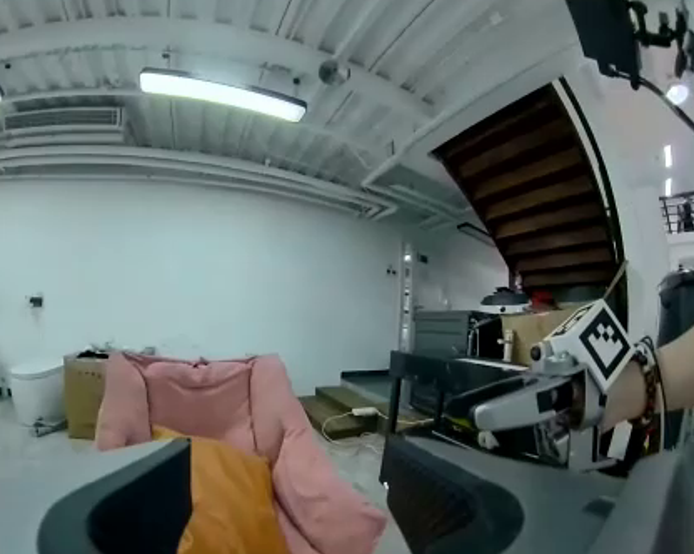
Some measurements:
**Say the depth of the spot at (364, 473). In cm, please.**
142.4 cm

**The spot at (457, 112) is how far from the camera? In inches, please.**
72.9 in

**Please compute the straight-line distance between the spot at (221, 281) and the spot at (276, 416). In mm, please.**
2106 mm

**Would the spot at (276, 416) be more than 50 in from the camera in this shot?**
no

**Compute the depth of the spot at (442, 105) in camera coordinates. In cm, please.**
204.7 cm

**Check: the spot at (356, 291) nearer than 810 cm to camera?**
yes

